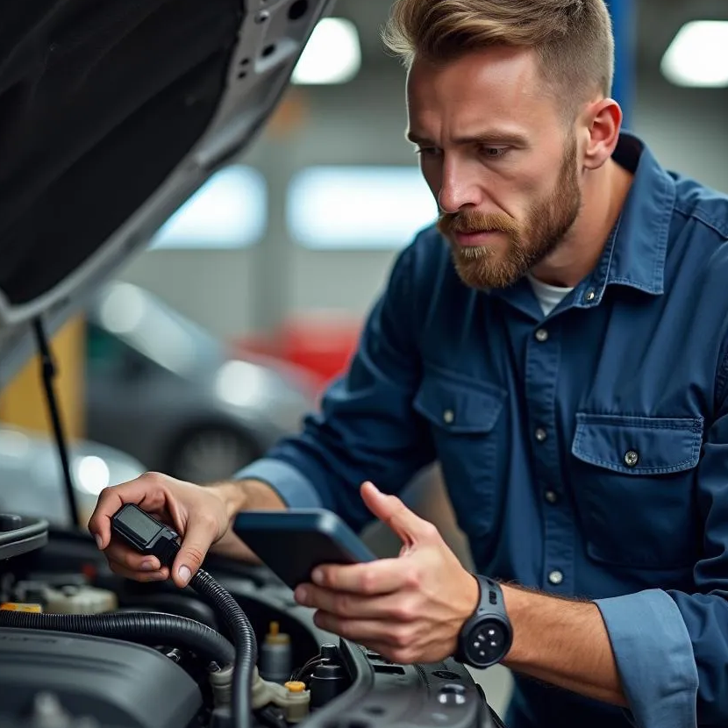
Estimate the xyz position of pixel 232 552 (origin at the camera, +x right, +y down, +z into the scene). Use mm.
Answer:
(-185, 266, 1544)

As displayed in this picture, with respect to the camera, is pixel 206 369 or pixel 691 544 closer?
pixel 691 544

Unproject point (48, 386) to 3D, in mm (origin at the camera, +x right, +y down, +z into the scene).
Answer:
(-483, 34, 1681)

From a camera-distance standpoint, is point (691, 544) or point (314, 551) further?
point (691, 544)

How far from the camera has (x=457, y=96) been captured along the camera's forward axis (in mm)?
1313

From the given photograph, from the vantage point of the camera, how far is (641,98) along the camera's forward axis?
34.8 feet

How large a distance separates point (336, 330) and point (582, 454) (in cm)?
807

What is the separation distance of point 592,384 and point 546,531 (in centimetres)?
21

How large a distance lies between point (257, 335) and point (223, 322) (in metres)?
0.71

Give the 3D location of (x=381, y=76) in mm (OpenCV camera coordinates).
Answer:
(180, -2863, 10897)

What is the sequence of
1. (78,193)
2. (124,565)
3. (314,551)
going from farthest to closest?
(78,193) → (124,565) → (314,551)

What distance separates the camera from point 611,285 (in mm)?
1413

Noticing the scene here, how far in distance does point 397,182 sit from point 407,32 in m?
9.89

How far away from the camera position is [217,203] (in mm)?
11237

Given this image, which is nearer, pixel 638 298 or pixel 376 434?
pixel 638 298

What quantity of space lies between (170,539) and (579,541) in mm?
532

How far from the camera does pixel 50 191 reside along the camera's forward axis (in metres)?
1.49

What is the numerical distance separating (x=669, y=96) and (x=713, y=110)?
0.47 meters

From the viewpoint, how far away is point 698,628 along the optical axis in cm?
115

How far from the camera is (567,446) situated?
1426mm

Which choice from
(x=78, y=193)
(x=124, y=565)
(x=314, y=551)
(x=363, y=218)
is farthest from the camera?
(x=363, y=218)

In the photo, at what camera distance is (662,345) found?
136 cm

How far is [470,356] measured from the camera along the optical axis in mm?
1573
